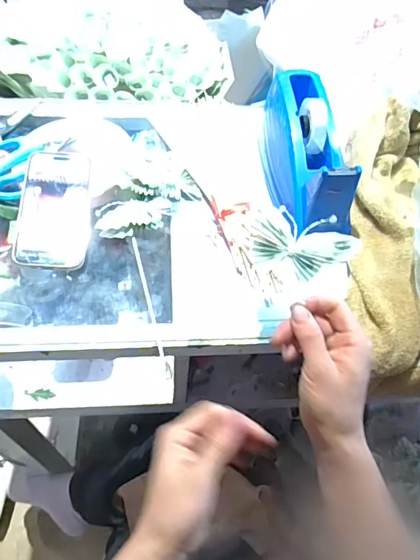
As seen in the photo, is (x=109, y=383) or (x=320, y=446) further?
(x=109, y=383)

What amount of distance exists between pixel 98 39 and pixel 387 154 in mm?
594

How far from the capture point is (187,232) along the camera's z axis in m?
0.518

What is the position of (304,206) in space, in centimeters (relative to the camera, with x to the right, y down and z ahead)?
(10.5, -8.2, 49.3)

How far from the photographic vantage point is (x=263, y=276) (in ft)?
1.592

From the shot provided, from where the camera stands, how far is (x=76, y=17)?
0.852m

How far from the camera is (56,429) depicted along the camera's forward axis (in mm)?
1078

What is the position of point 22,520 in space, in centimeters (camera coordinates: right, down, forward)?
(-42.5, 54.8, 100.3)

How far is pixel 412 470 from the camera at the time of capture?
70.7cm

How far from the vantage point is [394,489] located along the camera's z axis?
0.685 meters

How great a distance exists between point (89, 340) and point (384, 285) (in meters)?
0.308

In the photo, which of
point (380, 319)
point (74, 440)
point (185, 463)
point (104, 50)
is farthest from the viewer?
point (74, 440)

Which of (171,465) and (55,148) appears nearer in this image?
(171,465)

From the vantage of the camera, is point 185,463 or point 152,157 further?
point 152,157

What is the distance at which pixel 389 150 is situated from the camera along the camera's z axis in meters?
0.554

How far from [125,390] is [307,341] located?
30.7 cm

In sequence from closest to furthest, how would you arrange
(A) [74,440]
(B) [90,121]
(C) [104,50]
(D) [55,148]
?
(D) [55,148] < (B) [90,121] < (C) [104,50] < (A) [74,440]

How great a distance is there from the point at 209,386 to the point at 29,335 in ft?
0.810

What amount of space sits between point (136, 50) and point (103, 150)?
0.387 metres

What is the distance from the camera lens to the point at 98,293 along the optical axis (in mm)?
464

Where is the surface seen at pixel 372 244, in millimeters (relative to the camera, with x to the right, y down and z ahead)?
(180, -39, 486)

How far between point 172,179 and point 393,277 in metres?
0.278

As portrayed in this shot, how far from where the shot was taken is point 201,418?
352mm
